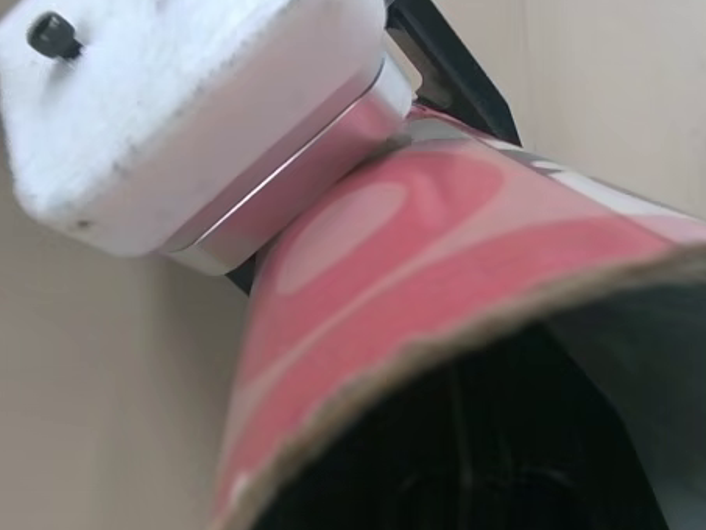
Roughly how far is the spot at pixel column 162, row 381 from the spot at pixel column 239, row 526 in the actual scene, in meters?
Approximately 0.119 m.
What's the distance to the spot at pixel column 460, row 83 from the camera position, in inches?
Approximately 5.3 in.
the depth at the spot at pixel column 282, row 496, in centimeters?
Approximately 5.9 cm.
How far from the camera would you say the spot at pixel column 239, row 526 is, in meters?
Approximately 0.042 m.
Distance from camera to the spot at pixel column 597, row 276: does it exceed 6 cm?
No.
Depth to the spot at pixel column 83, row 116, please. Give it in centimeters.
Approximately 6.5 cm.
